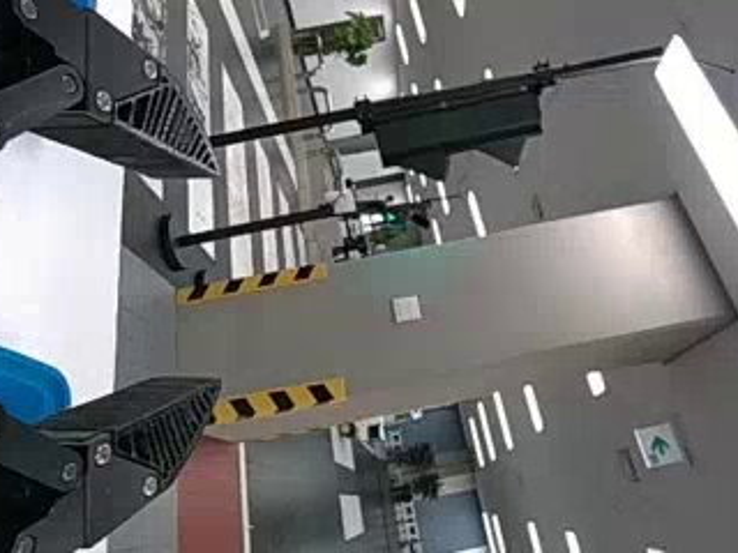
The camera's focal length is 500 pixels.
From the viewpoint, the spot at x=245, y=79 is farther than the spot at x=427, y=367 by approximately 3.2m.
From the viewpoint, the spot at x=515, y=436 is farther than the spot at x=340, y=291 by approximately 4.7m.
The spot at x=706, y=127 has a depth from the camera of 2.2m.
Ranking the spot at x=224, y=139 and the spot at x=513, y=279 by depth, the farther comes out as the spot at x=513, y=279.
